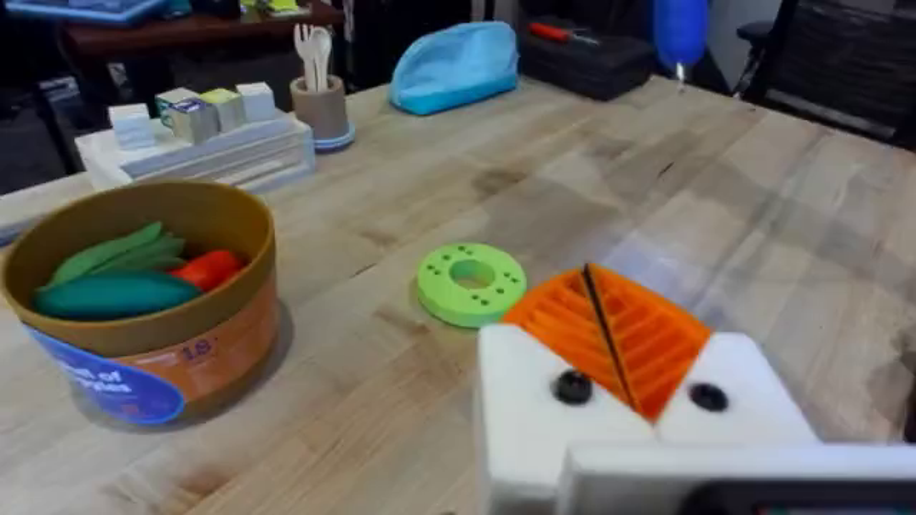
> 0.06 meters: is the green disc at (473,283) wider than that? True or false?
true
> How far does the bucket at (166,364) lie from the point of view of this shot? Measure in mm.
I'd say 272 millimeters.
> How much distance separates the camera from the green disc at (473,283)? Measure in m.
0.431 meters from the camera.
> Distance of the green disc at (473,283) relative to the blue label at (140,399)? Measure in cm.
I get 24.4 centimeters.
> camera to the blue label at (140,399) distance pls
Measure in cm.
About 28.6 centimeters.
